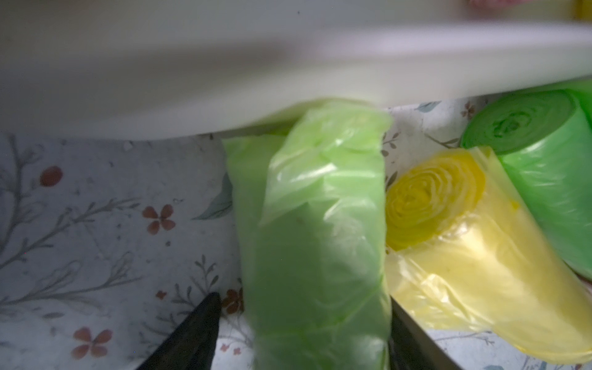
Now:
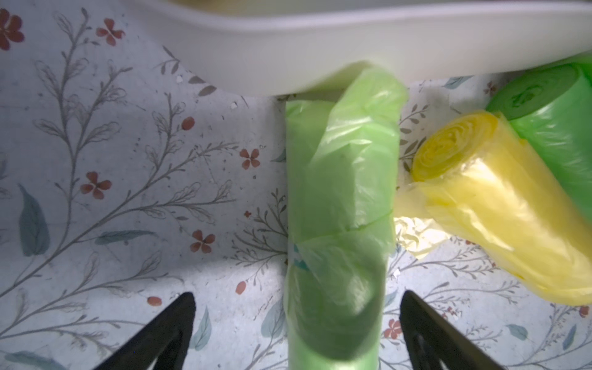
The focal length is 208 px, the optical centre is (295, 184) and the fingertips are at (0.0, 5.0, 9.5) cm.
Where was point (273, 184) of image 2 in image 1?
[197, 250]
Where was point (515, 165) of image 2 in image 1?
[503, 238]
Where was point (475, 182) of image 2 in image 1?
[453, 258]
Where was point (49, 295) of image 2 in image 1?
out of view
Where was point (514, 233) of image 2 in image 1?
[495, 308]
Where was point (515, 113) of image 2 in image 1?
[499, 145]
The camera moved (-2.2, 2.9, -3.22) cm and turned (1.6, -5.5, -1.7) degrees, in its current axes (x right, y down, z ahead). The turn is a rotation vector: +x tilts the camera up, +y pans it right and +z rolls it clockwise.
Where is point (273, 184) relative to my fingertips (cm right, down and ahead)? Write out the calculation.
Same point in image 1: (197, 250)
Lens distortion: small
Without the rotation = (197, 250) rotated by (-1.6, 5.5, 1.7) degrees = (218, 251)
Shift in y = 251 - 184 = 67 px
Pixels from centre = 251 - 184 = 67 px
Depth = (focal length · move down - pixels from centre · move ahead) / shift = (208 · 2.9 - 67 · (-3.22)) / 67 = (603.2 - (-215.74)) / 67 = 818.94 / 67 = 12.2 cm
Right of the camera = (x - centre x) · depth / focal length = (273 - 295) · 12.2 / 208 = -1.3 cm
Down from the camera = (y - centre y) · depth / focal length = (184 - 184) · 12.2 / 208 = 0.0 cm
From the fingertips = (right, down, depth) - fingertips = (-1.3, 0.0, 12.2) - (0.0, 5.0, 9.5) = (-1.3, -5.0, 2.7) cm
Would the fingertips close on that exact spot? no
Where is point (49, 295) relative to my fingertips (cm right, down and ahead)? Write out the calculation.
Same point in image 1: out of view, so can't triangulate
Depth by eye ≈ 11.2 cm
Right of the camera ≈ -13.3 cm
Down from the camera ≈ 5.6 cm
From the fingertips = (right, down, depth) - fingertips = (-13.3, 5.6, 11.2) - (0.0, 5.0, 9.5) = (-13.3, 0.6, 1.7) cm
Would the fingertips close on that exact spot? no
